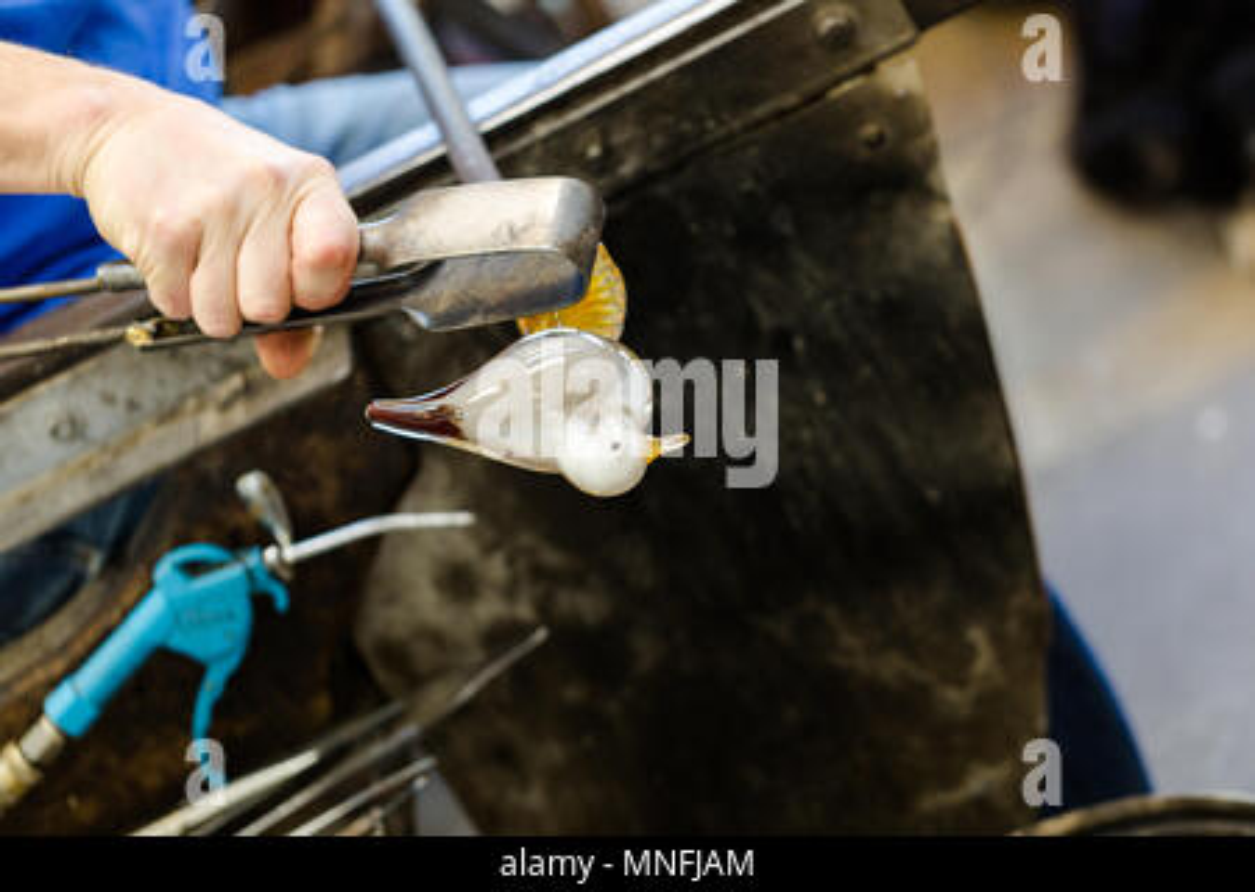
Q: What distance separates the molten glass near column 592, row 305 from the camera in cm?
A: approximately 67.6 cm
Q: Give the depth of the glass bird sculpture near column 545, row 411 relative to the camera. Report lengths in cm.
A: approximately 59.6 cm
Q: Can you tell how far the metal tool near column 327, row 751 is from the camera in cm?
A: approximately 89.5 cm
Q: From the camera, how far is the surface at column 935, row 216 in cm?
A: approximately 84.1 cm
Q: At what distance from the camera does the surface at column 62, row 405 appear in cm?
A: approximately 80.9 cm
